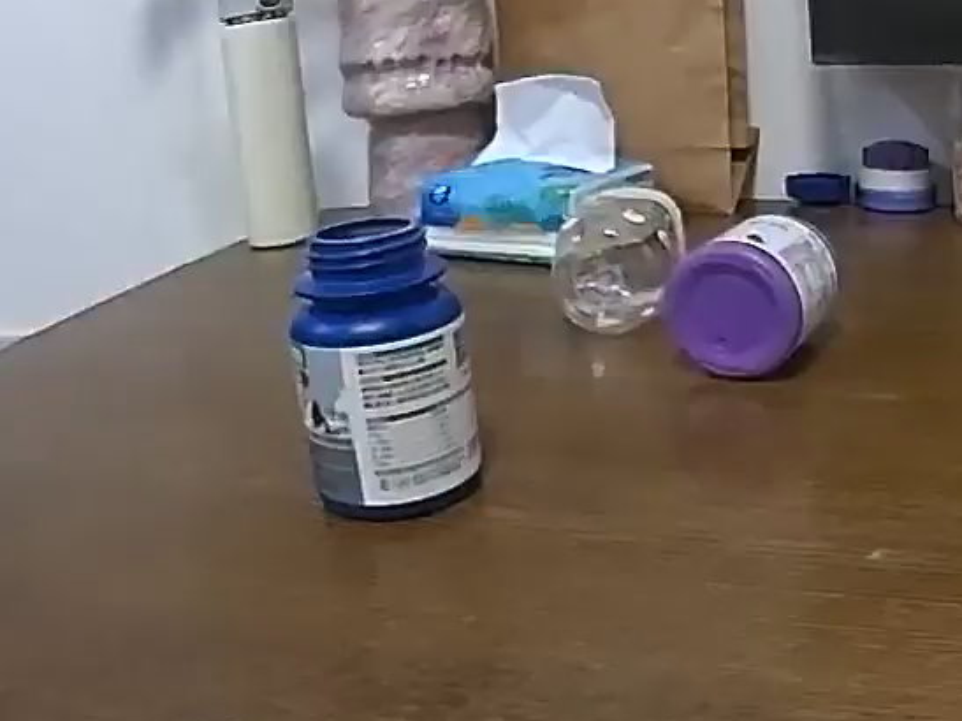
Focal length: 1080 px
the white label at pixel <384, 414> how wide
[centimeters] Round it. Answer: 6 cm
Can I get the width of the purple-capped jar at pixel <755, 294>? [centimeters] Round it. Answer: 6 cm
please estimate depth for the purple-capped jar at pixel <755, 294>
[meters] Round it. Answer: 0.47 m
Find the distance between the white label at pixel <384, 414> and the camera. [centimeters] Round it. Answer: 36 cm
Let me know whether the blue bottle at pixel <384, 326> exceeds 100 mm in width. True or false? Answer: false
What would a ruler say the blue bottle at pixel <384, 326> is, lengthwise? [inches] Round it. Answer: 4 in
